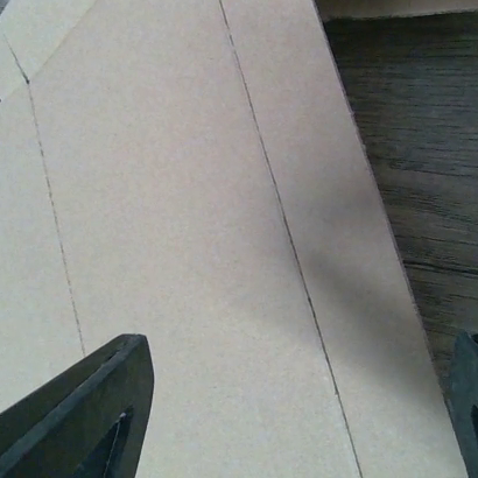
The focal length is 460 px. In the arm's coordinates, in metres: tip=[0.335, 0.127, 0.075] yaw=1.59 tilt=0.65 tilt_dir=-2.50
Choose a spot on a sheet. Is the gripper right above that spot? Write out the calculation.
Sheet: at (180, 223)
Going straight down, the gripper lands at: (348, 332)
Gap right in the picture ≈ -0.070 m
Gap up in the picture ≈ 0.030 m
Picture right, in the arm's axes = (cos(yaw), sin(yaw)) = (cos(1.59), sin(1.59)) = (-0.019, 1.000)
Picture up, in the arm's axes = (-sin(yaw), cos(yaw)) = (-1.000, -0.019)
Move = gap right × picture right + gap up × picture up = -0.070 × (-0.019, 1.000) + 0.030 × (-1.000, -0.019) = (-0.029, -0.071) m
Target = tip + move = (0.335, 0.127) + (-0.029, -0.071) = (0.306, 0.056) m
Distance to move = √((-0.029)² + (-0.071)²) = 0.077 m
Lined up (within 0.02 m)? 0.077 ≥ 0.02, so no
